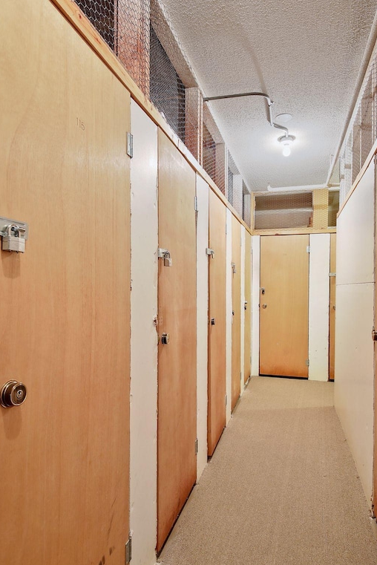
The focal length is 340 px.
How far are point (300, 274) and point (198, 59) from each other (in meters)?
3.22

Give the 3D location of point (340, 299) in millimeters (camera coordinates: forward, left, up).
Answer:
(3086, -1398, -161)

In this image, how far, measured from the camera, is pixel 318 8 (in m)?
1.86

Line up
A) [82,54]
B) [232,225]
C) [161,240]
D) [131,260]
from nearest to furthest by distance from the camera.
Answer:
[82,54], [131,260], [161,240], [232,225]

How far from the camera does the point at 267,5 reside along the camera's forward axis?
185 cm

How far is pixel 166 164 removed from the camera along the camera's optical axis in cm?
175

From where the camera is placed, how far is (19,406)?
2.66 ft

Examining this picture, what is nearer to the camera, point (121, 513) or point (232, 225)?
point (121, 513)

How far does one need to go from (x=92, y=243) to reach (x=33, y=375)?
1.49 feet

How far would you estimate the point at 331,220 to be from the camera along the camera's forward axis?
16.6 ft

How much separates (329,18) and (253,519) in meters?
2.83

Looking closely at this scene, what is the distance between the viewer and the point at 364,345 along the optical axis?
214 cm

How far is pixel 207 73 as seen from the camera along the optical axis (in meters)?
2.42

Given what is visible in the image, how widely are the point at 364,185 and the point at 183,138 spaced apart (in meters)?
1.26

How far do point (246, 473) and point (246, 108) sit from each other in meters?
2.84

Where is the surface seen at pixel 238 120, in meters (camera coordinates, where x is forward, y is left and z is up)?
(3.07, -0.45, 1.43)

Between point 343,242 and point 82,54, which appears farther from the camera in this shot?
point 343,242

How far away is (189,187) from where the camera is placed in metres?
2.14

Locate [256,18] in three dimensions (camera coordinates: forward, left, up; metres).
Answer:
(1.93, -0.38, 1.45)

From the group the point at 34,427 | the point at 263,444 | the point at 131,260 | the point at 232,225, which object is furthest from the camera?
the point at 232,225

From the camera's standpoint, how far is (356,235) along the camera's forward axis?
2.45 metres

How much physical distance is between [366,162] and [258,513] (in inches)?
87.9
